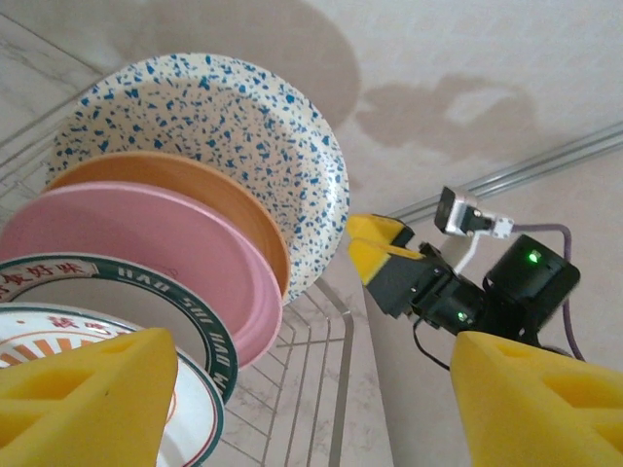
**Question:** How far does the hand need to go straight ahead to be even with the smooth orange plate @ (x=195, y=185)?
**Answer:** Looks like 17.2 centimetres.

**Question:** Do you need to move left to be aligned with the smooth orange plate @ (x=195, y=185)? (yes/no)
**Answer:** Yes

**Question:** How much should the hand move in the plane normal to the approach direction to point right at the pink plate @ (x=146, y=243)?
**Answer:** To line the gripper up with the pink plate @ (x=146, y=243) in its own frame, it should move 11.7 centimetres to the left and 6.4 centimetres down.

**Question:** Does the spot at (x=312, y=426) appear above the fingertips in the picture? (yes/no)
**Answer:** No.

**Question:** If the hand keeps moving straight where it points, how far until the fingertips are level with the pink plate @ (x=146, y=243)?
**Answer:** 15.5 centimetres forward.

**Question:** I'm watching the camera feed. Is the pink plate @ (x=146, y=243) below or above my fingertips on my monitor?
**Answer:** The pink plate @ (x=146, y=243) appears above the fingertips in the 2D image.

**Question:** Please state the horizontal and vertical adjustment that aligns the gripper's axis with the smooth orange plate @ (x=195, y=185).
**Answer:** Move the gripper 8.2 centimetres to the left and 2.8 centimetres down.

